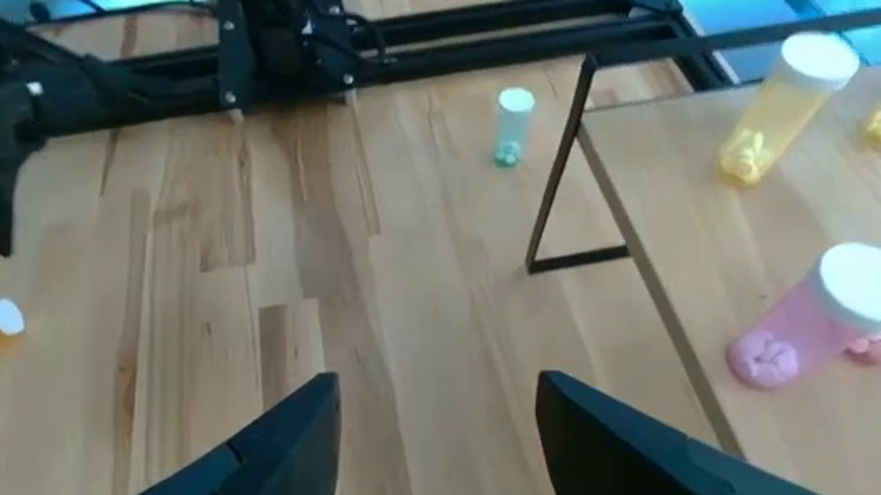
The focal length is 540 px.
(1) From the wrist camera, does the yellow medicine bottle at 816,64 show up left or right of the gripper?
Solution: Right
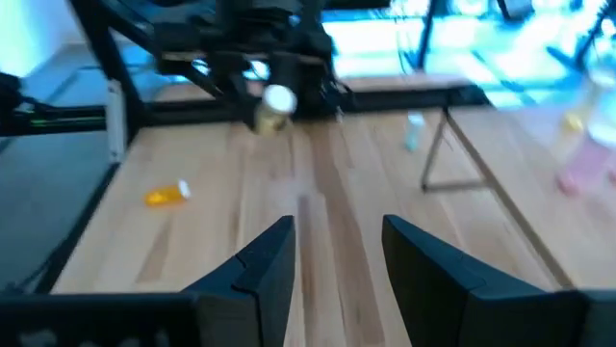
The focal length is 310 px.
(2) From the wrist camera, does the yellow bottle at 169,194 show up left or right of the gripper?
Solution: Left
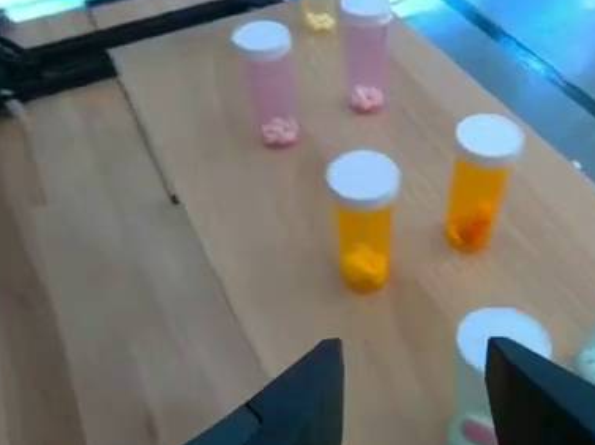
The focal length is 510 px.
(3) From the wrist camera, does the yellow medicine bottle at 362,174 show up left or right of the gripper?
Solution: Left
